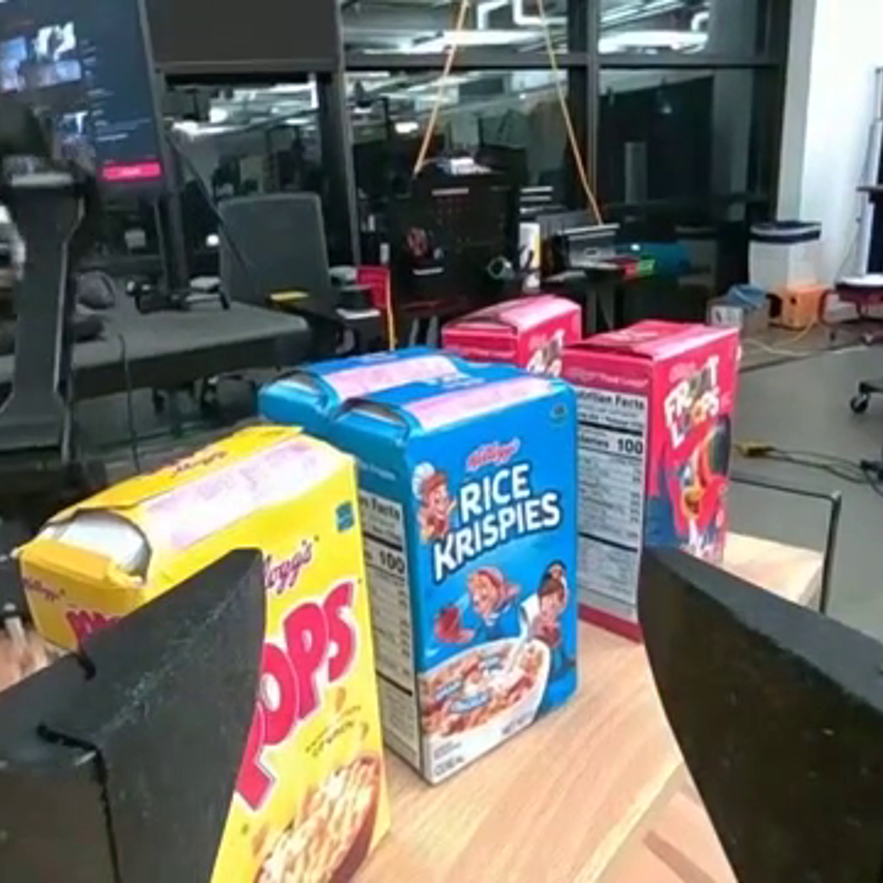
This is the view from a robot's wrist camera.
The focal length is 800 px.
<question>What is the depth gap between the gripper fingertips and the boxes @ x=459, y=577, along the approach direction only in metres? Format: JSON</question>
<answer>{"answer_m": 0.144}</answer>
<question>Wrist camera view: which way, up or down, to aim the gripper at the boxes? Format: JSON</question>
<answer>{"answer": "down"}</answer>
